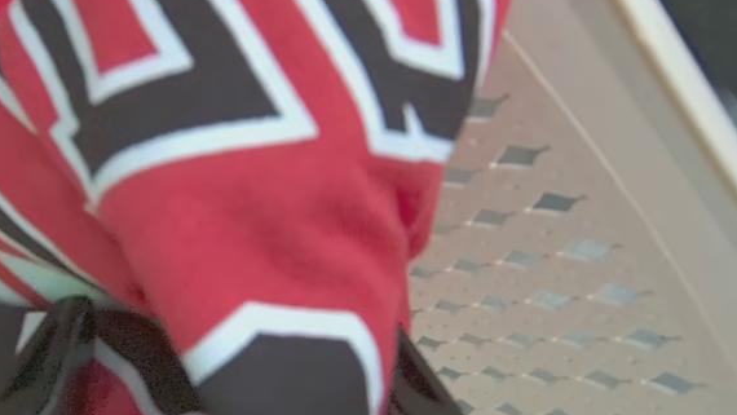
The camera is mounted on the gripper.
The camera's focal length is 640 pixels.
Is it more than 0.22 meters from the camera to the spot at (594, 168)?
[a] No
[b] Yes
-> a
